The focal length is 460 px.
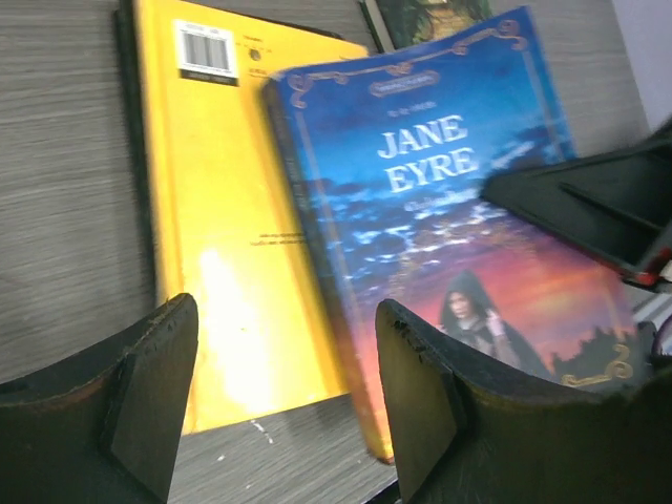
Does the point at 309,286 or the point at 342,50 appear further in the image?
the point at 342,50

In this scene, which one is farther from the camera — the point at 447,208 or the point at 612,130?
the point at 612,130

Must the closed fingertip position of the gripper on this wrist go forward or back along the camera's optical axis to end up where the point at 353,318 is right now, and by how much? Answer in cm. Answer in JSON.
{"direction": "forward", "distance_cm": 8.3}

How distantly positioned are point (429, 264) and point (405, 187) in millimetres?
43

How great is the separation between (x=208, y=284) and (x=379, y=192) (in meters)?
0.100

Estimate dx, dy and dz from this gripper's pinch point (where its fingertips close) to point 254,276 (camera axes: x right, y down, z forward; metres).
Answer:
(-0.024, -0.006, 0.077)

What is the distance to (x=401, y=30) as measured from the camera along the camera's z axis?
0.349 m

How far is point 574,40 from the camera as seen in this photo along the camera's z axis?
1.808ft

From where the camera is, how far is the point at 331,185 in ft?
0.766

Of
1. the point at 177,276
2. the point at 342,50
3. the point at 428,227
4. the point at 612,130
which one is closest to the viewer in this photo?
the point at 177,276

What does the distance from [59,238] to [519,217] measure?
0.232m

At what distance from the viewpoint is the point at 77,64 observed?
0.220 m

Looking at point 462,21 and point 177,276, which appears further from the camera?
point 462,21

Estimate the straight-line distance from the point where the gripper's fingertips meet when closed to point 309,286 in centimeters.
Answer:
9.5

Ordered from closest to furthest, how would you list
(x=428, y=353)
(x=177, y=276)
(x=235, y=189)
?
1. (x=428, y=353)
2. (x=177, y=276)
3. (x=235, y=189)

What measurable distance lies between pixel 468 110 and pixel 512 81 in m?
0.028

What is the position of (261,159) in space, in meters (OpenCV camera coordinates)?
(-0.040, -0.049, 0.238)

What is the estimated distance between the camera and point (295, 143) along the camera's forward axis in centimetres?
23.1

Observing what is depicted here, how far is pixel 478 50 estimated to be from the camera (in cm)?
25.4

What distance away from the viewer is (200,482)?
8.85 inches

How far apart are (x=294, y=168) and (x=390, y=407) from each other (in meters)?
0.141

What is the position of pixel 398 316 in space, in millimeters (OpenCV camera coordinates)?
(17, 17, 124)

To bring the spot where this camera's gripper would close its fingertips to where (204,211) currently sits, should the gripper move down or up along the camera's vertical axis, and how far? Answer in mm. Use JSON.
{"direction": "up", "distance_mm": 38}

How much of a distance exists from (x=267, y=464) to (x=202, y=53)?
0.734ft

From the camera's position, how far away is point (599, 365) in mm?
256

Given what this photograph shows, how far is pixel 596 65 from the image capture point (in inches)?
22.60

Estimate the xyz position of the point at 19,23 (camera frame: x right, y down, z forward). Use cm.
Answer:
(-15.5, -11.2, 20.7)
